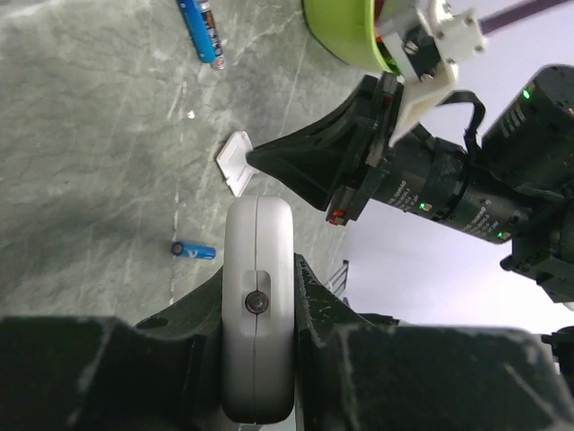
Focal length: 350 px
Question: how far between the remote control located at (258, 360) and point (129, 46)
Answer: 17.8 centimeters.

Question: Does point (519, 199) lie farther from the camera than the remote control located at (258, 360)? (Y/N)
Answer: Y.

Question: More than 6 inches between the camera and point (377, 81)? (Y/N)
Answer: Y.

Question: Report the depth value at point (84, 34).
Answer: 15.8 centimeters.

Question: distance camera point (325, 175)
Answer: 27.0 centimeters.

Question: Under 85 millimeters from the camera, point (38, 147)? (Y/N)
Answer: N.

